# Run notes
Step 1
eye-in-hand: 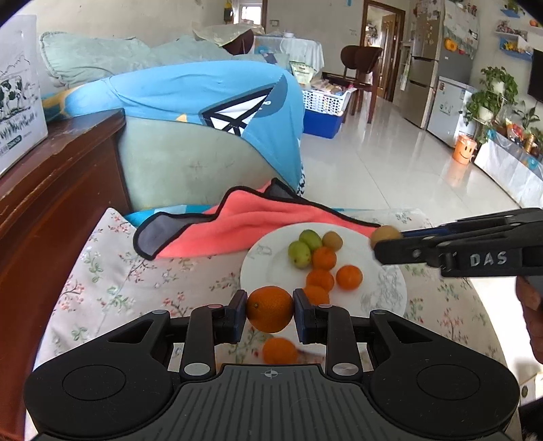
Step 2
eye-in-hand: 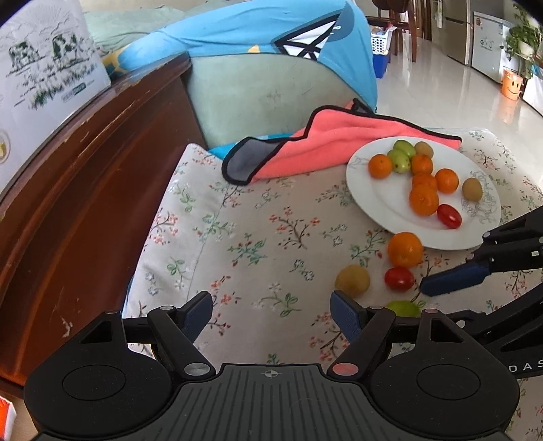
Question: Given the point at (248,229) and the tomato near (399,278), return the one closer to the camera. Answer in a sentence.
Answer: Looking at the point at (248,229) and the tomato near (399,278), what sits nearer the lens is the tomato near (399,278).

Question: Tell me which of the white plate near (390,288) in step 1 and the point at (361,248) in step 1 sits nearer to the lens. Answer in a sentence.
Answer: Weighing the white plate near (390,288) in step 1 against the point at (361,248) in step 1 for camera distance, the nearer is the white plate near (390,288) in step 1.

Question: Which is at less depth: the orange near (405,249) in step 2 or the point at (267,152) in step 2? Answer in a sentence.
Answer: In the comparison between the orange near (405,249) in step 2 and the point at (267,152) in step 2, the closer to the camera is the orange near (405,249) in step 2.

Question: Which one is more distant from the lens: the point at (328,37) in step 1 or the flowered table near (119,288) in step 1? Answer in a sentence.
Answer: Of the point at (328,37) in step 1 and the flowered table near (119,288) in step 1, the more distant from the viewpoint is the point at (328,37) in step 1.

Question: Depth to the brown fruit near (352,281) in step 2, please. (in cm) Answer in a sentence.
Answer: The brown fruit near (352,281) in step 2 appears at a camera distance of 19 cm.

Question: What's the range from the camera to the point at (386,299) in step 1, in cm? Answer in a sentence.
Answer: From the look of it, the point at (386,299) in step 1 is 27 cm from the camera.

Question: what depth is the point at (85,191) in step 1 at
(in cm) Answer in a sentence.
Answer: The camera sees the point at (85,191) in step 1 at a depth of 28 cm.

